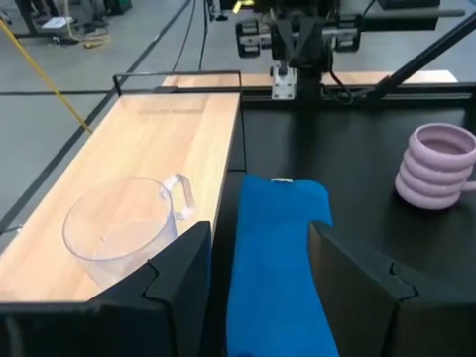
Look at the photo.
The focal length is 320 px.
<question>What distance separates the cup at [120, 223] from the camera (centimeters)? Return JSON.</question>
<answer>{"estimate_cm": 22.8}</answer>
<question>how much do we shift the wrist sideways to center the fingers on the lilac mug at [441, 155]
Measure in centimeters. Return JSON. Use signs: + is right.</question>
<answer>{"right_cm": 26.4}</answer>
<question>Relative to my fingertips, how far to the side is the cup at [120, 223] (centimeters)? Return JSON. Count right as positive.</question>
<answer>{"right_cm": -8.9}</answer>
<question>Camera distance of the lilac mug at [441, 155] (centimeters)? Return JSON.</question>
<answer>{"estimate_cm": 41.7}</answer>
